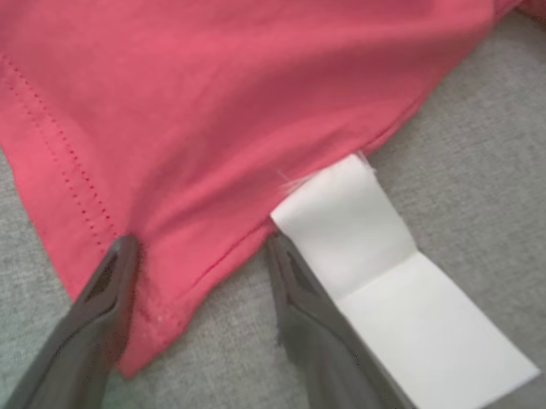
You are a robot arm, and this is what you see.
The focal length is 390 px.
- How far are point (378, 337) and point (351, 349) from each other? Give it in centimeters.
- 2.2 centimeters
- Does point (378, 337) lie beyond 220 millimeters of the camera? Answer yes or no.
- No
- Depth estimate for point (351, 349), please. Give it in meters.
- 0.075 meters
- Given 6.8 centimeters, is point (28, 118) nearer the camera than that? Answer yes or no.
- No
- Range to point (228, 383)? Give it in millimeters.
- 84 millimeters
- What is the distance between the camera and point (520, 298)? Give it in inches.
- 4.3 inches
